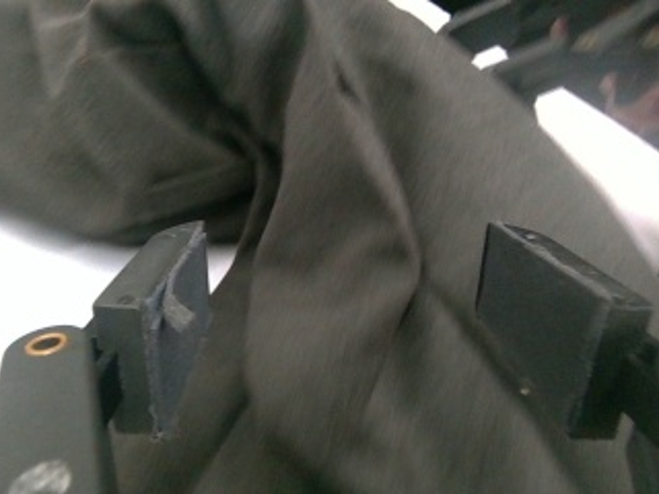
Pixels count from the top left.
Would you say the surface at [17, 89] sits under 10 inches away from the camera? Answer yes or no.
yes
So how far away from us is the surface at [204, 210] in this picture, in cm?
about 21.0 centimetres
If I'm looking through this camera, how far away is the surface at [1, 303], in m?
about 0.167 metres
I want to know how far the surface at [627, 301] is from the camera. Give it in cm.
about 7.4 centimetres
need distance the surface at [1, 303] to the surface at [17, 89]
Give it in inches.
about 4.0 inches
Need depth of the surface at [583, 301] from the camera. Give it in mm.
about 78 millimetres
